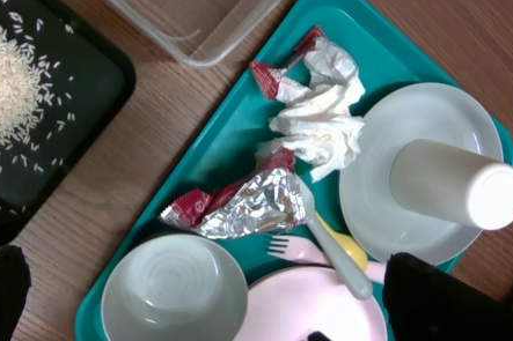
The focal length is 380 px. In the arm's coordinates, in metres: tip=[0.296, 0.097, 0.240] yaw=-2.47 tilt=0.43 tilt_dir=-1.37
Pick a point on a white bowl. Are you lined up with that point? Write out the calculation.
White bowl: pixel (176, 284)
Going straight down, the gripper lands at: (149, 150)
Gap right in the picture ≈ 0.025 m
Gap up in the picture ≈ -0.126 m
Picture right, in the arm's axes = (cos(yaw), sin(yaw)) = (cos(-2.47), sin(-2.47)) = (-0.783, -0.622)
Picture up, in the arm's axes = (-sin(yaw), cos(yaw)) = (0.622, -0.783)
Move = gap right × picture right + gap up × picture up = 0.025 × (-0.783, -0.622) + (-0.126) × (0.622, -0.783) = (-0.098, 0.083) m
Goal = tip + move = (0.296, 0.097) + (-0.098, 0.083) = (0.198, 0.180) m
Distance to move = √((-0.098)² + 0.083²) = 0.128 m
Lined up (within 0.02 m)? 0.128 ≥ 0.02, so no
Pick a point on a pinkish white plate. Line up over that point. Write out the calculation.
Pinkish white plate: pixel (302, 304)
Going straight down, the gripper lands at: (149, 150)
Gap right in the picture ≈ 0.150 m
Gap up in the picture ≈ -0.156 m
Picture right, in the arm's axes = (cos(yaw), sin(yaw)) = (cos(-2.47), sin(-2.47)) = (-0.783, -0.622)
Picture up, in the arm's axes = (-sin(yaw), cos(yaw)) = (0.622, -0.783)
Move = gap right × picture right + gap up × picture up = 0.150 × (-0.783, -0.622) + (-0.156) × (0.622, -0.783) = (-0.214, 0.029) m
Goal = tip + move = (0.296, 0.097) + (-0.214, 0.029) = (0.082, 0.126) m
Distance to move = √((-0.214)² + 0.029²) = 0.216 m
Lined up before the move (within 0.02 m)? 0.216 ≥ 0.02, so no
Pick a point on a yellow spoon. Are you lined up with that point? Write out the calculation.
Yellow spoon: pixel (346, 242)
Going straight down, the gripper lands at: (149, 150)
Gap right in the picture ≈ 0.186 m
Gap up in the picture ≈ -0.089 m
Picture right, in the arm's axes = (cos(yaw), sin(yaw)) = (cos(-2.47), sin(-2.47)) = (-0.783, -0.622)
Picture up, in the arm's axes = (-sin(yaw), cos(yaw)) = (0.622, -0.783)
Move = gap right × picture right + gap up × picture up = 0.186 × (-0.783, -0.622) + (-0.089) × (0.622, -0.783) = (-0.201, -0.046) m
Goal = tip + move = (0.296, 0.097) + (-0.201, -0.046) = (0.095, 0.051) m
Distance to move = √((-0.201)² + (-0.046)²) = 0.206 m
Lined up (within 0.02 m)? 0.206 ≥ 0.02, so no
